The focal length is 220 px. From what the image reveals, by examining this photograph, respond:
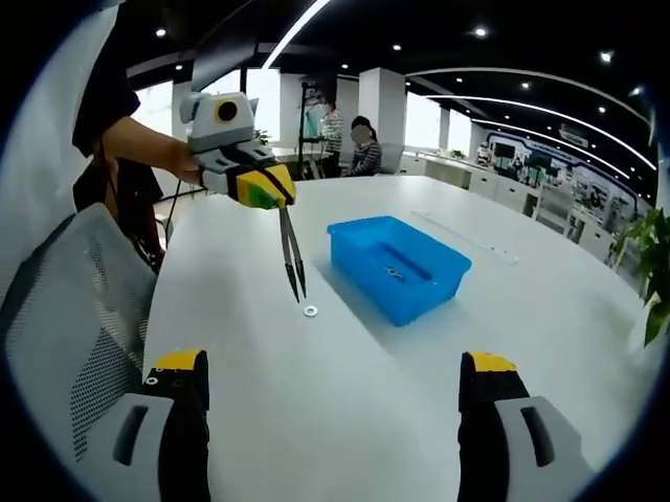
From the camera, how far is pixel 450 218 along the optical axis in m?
0.527

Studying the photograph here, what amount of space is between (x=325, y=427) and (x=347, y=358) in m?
0.069

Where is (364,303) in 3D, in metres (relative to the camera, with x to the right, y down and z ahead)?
(0.033, 0.055, 0.248)

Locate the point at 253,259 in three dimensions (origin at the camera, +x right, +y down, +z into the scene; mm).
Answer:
(-126, 7, 323)

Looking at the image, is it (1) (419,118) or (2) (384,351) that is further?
(1) (419,118)

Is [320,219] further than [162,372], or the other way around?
[320,219]

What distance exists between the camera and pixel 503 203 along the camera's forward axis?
1.892 metres

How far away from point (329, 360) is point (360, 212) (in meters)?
0.395

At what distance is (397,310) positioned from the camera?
210mm

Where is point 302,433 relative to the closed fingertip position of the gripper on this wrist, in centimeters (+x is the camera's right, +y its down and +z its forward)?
(-2.9, 6.6, -0.6)

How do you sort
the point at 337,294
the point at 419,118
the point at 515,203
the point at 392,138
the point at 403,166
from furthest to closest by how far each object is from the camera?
the point at 419,118 > the point at 392,138 > the point at 403,166 > the point at 515,203 > the point at 337,294

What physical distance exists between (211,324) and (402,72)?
16.600 feet

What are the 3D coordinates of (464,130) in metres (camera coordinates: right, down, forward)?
(3.751, -3.675, 4.915)

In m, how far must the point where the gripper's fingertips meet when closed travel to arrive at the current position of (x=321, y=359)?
0.067

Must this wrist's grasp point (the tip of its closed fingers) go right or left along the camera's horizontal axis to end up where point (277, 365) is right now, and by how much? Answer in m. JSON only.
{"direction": "left", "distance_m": 0.055}

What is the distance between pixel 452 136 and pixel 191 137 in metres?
6.642

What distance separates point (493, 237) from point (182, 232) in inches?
28.45

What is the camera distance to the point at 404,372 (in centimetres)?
16.9

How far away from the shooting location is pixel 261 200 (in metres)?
0.166

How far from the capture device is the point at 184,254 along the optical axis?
327 mm

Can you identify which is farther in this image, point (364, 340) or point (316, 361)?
point (364, 340)

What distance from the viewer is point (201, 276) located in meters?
0.278

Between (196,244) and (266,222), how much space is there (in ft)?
0.512

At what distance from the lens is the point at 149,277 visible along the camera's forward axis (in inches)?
10.02

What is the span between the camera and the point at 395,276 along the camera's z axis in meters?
0.287

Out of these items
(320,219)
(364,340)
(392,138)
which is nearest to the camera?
(364,340)

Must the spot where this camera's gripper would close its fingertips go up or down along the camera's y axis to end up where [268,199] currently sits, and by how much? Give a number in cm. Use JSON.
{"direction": "up", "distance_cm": 10.5}
